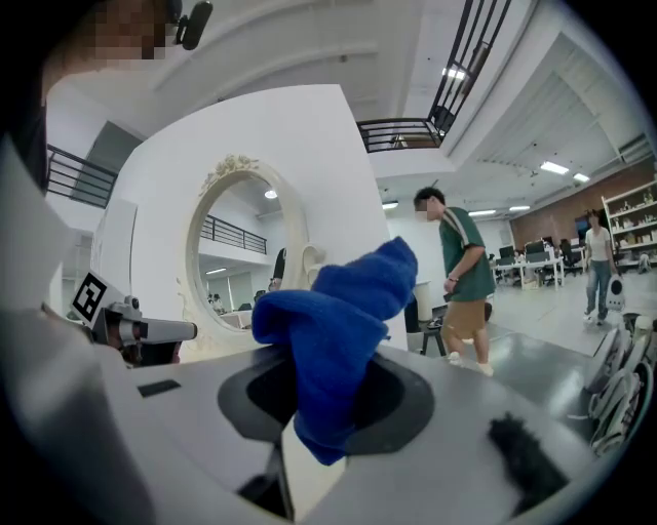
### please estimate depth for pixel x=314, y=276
Somewhere near 401 mm.

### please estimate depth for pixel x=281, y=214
Somewhere near 435 mm.

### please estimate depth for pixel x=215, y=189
Somewhere near 514 mm.

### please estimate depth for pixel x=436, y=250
Somewhere near 2847 mm.

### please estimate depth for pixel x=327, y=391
Somewhere near 68 mm.

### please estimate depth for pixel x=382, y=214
Somewhere near 437 mm.

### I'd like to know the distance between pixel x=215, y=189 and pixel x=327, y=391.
~746 mm

